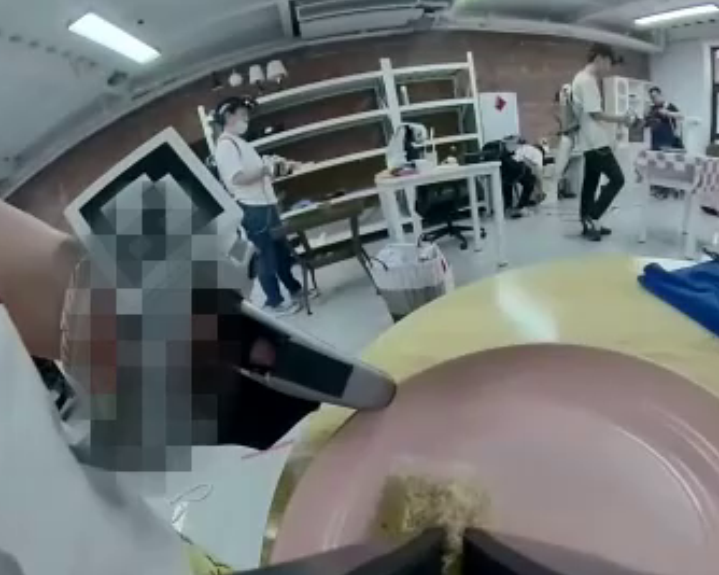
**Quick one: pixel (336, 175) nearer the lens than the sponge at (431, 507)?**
no

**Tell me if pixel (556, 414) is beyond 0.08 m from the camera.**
yes

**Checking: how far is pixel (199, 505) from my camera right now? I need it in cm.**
111.0

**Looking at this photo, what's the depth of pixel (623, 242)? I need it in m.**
2.286

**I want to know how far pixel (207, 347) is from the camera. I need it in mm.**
158

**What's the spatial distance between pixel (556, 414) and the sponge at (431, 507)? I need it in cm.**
11.7

